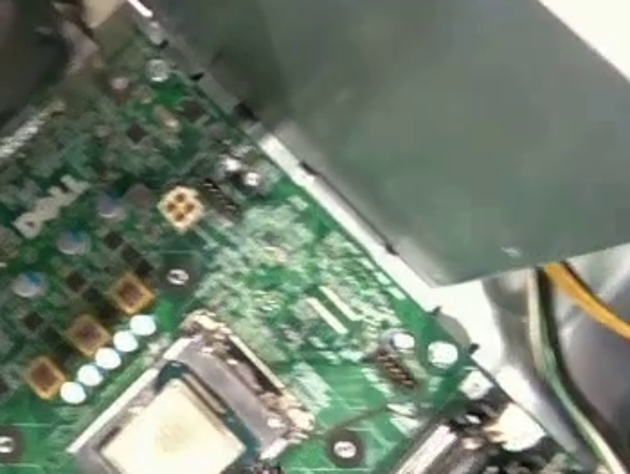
Operator: Guess how far the spot at [204, 215] is from the lens. I need it in metres. A rough figure will do.
Robot: 0.23
Operator: Estimate how far from the lens the spot at [42, 258] is. I need it in metres. A rough figure will do.
Robot: 0.22
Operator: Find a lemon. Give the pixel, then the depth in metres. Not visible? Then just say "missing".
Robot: missing
Operator: Point to the metal-framed socket. Not visible? Then just say "missing".
Robot: [249, 386]
